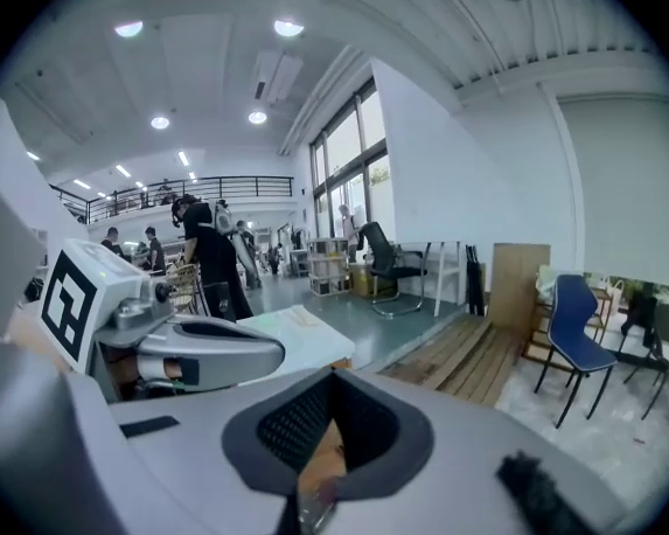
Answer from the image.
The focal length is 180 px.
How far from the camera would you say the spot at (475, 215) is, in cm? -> approx. 164.1 centimeters
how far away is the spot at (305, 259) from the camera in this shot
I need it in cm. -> approx. 484.1 centimeters
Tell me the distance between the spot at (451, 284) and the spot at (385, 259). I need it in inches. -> approx. 34.8 inches
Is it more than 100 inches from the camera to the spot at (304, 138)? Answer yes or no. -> yes
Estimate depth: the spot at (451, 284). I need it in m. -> approx. 1.822 meters
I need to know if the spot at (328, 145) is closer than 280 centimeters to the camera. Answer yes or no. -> no
